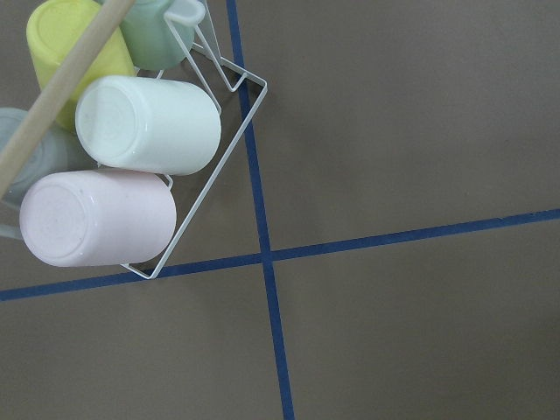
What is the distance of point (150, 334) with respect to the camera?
0.386 m

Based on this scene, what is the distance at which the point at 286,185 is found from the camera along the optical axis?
407 millimetres

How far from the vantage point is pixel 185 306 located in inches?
15.34

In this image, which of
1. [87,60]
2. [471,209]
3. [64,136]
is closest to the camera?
[87,60]

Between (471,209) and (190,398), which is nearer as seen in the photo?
(190,398)

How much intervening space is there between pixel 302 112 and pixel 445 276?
0.707 ft

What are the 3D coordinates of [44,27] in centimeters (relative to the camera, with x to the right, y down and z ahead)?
(-15.2, -11.9, 26.1)

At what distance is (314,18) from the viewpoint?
0.433m

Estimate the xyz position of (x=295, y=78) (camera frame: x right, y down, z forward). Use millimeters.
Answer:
(15, -140, 423)

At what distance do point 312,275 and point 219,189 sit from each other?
125 mm

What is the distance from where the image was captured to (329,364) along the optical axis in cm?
38.1

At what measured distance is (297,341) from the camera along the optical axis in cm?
38.4

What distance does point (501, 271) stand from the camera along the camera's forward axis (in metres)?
0.393

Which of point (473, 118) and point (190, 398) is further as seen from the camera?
point (473, 118)

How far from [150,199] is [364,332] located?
23.2cm

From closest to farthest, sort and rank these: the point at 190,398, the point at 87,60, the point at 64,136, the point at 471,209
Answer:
the point at 87,60
the point at 64,136
the point at 190,398
the point at 471,209

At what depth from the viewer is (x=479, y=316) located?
15.23 inches

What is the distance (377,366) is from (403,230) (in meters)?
0.131

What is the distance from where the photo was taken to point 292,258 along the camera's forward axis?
39.6 cm

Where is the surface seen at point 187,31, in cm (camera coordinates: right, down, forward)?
(-7.1, -13.8, 31.2)

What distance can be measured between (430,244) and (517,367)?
13.7cm

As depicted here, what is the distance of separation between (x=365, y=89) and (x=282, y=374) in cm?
29.4

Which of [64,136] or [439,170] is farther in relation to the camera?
[439,170]
